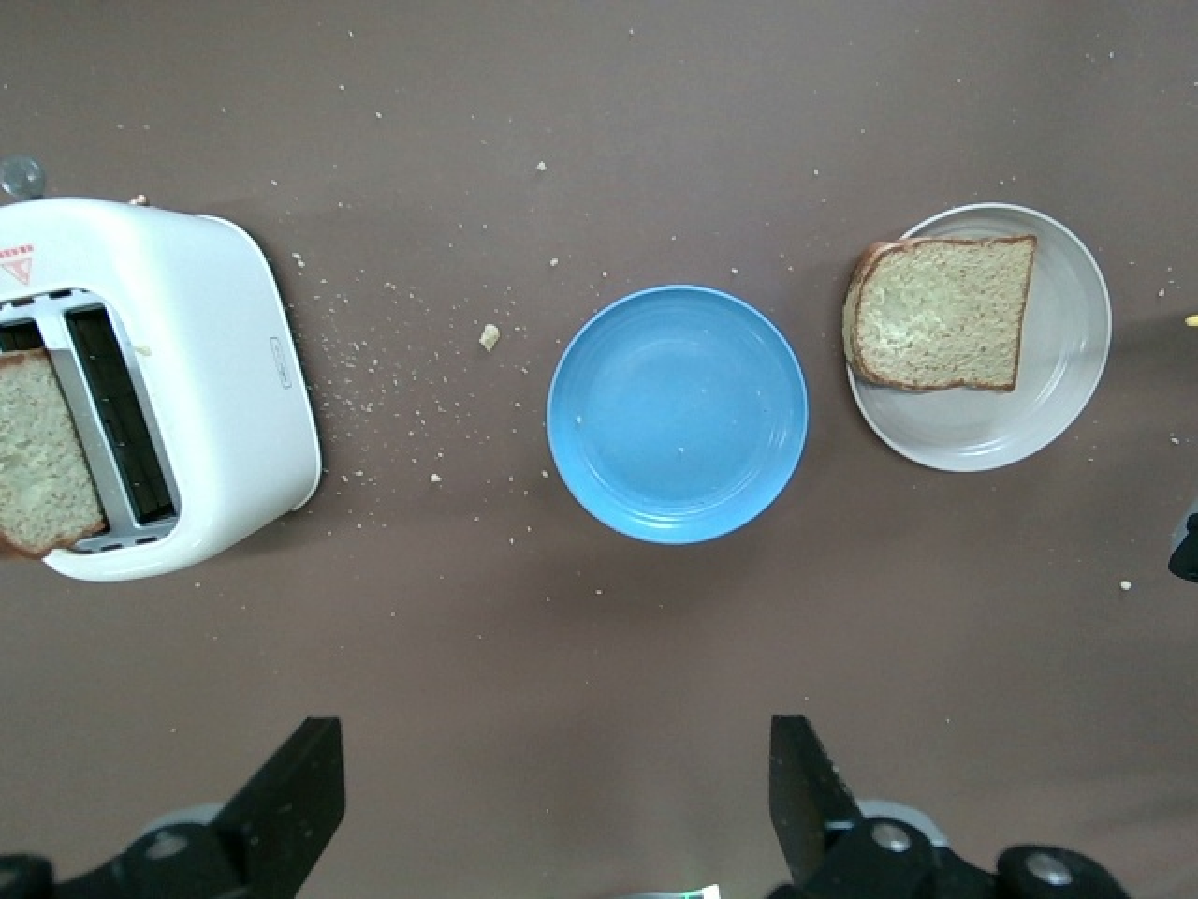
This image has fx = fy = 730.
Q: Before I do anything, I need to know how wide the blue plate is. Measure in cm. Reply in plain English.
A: Something like 19.6 cm.
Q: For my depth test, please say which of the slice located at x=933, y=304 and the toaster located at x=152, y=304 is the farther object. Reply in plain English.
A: The slice, it's more distant.
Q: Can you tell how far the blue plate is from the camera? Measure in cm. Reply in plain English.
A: Its depth is about 56.8 cm.
